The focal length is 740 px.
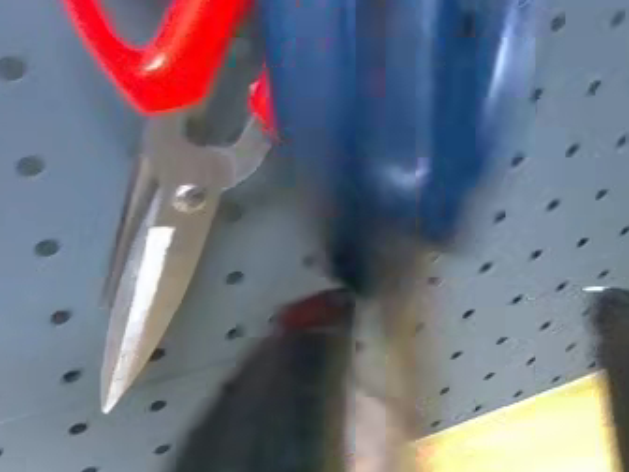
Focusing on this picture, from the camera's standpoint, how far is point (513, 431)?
33.1 centimetres

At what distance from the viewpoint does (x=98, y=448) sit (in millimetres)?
254

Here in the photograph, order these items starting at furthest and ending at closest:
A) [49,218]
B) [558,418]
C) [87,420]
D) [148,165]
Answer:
[558,418]
[87,420]
[49,218]
[148,165]

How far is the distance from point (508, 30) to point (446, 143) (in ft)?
0.089

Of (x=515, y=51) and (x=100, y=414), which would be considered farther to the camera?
(x=100, y=414)

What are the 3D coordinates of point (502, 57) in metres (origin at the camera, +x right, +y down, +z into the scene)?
(0.032, -0.031, 0.125)

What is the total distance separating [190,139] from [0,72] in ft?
0.141

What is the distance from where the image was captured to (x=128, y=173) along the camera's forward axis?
18.7 centimetres

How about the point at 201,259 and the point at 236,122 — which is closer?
the point at 236,122

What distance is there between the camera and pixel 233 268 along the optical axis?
222 millimetres

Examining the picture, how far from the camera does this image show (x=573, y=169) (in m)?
0.252

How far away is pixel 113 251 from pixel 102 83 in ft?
0.133

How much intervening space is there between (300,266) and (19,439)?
0.100 meters

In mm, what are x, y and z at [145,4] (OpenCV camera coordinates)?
(-34, -47, 158)

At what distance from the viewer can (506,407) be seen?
341mm

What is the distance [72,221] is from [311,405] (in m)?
0.122

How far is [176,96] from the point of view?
5.69 inches

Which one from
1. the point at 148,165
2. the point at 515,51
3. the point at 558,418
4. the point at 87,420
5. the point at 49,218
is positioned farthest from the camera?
the point at 558,418

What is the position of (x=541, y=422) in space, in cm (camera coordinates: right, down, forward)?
(10.6, 8.8, 33.4)

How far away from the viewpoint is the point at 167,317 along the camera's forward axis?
184mm

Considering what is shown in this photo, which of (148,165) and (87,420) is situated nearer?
(148,165)

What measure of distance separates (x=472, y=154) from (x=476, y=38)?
0.019m

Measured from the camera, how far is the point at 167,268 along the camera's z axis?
0.173m
